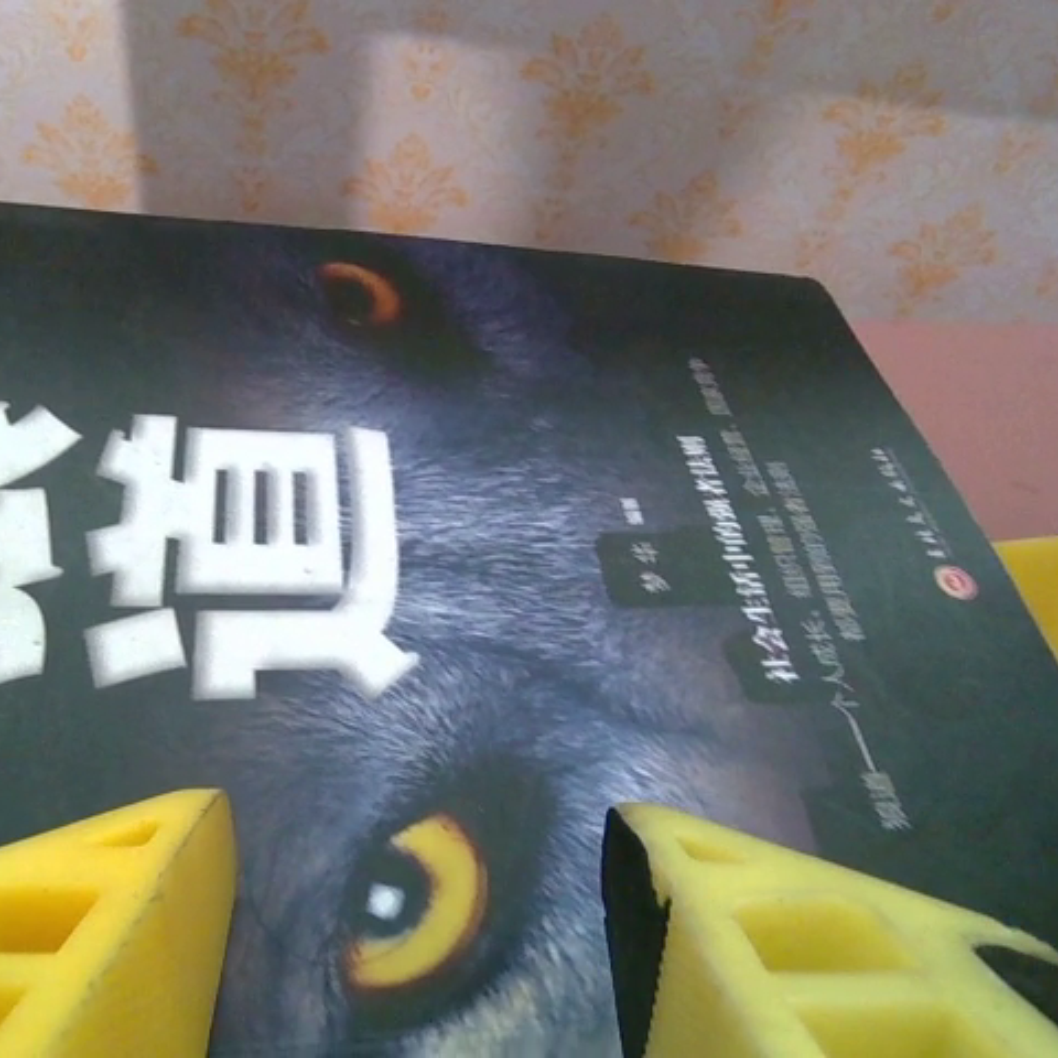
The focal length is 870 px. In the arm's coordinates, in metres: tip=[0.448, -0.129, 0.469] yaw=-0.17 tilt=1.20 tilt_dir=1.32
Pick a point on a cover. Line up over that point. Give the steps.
Cover: pixel (380, 554)
Where the gripper would land: (392, 911)
Gap right in the image ~ -0.005 m
Gap up in the image ~ 0.051 m
Image right, in the arm's axes = (cos(yaw), sin(yaw)) = (cos(-0.17), sin(-0.17)) = (0.986, -0.169)
Image up, in the arm's axes = (-sin(yaw), cos(yaw)) = (0.169, 0.986)
Move = gap right * image right + gap up * image up = -0.005 * (0.986, -0.169) + 0.051 * (0.169, 0.986) = (0.004, 0.051) m
New position = tip + move = (0.448, -0.129) + (0.004, 0.051) = (0.452, -0.078) m
Length of the move = sqrt(0.004**2 + 0.051**2) = 0.051 m
Lined up before the move (within 0.02 m)? 0.051 >= 0.02, so no
